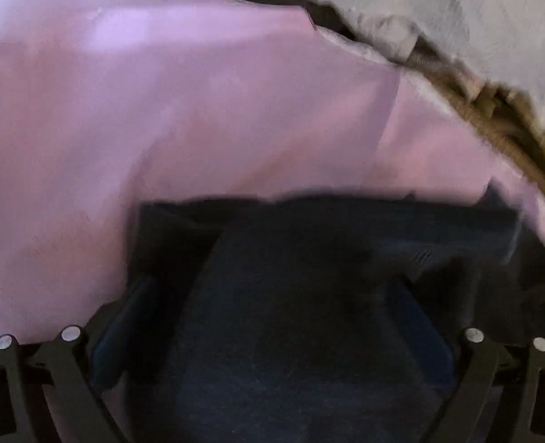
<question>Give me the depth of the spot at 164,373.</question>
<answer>8.8 cm, roughly.</answer>
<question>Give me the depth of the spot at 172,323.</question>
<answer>9.9 cm, roughly.</answer>
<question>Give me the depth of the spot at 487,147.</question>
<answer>24.6 cm, roughly.</answer>
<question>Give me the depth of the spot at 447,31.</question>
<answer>25.8 cm, roughly.</answer>
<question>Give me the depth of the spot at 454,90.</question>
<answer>34.1 cm, roughly.</answer>
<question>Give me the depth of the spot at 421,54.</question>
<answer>31.6 cm, roughly.</answer>
